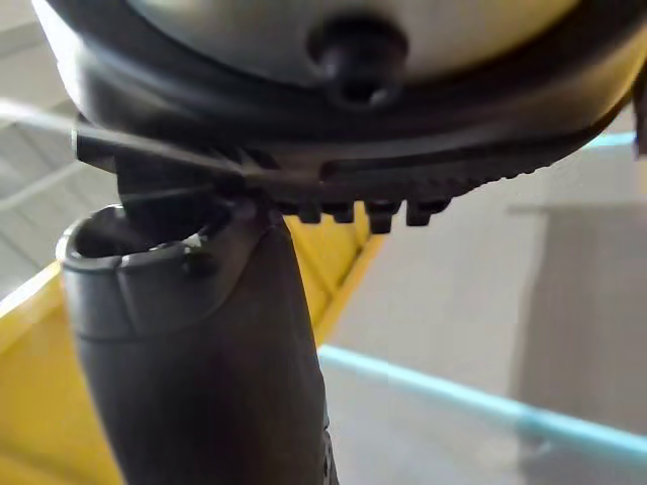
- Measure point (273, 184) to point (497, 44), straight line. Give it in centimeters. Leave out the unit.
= 5.0
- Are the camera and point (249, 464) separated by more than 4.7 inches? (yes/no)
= No
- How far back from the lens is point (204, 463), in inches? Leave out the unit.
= 2.3
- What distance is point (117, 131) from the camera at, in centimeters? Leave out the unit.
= 6.0
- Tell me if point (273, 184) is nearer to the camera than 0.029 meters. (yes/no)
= No
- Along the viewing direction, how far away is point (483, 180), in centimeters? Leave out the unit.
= 7.1
